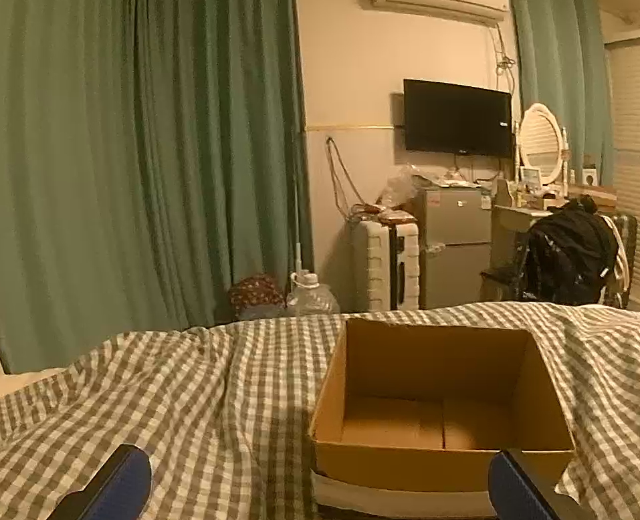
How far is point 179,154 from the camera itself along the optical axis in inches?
87.33

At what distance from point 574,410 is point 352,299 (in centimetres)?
207.3

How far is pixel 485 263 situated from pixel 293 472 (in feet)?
6.59

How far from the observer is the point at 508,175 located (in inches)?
94.87

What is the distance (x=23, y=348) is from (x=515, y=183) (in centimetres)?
254.6

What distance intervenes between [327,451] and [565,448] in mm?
200

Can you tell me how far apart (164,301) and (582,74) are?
3190 millimetres

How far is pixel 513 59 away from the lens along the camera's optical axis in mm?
2328

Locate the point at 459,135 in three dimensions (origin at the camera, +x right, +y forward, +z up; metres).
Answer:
(0.830, 2.320, 0.778)

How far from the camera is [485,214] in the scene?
210.2 cm

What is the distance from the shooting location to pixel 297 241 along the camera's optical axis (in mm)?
2426

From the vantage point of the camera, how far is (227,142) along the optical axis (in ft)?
7.52

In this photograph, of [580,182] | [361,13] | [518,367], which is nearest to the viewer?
[518,367]

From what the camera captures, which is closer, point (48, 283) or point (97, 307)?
point (48, 283)

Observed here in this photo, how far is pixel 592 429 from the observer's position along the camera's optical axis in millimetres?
334

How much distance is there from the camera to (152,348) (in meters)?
0.47

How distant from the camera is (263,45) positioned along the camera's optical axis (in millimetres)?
2167

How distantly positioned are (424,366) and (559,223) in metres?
1.30

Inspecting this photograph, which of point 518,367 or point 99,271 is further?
point 99,271

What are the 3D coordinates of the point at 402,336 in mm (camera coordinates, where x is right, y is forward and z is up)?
(91, 444, -83)

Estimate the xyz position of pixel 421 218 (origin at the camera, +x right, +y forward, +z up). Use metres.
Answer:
(0.519, 2.079, 0.221)

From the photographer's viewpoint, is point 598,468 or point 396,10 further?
point 396,10

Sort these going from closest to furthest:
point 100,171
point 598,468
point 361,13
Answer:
1. point 598,468
2. point 100,171
3. point 361,13
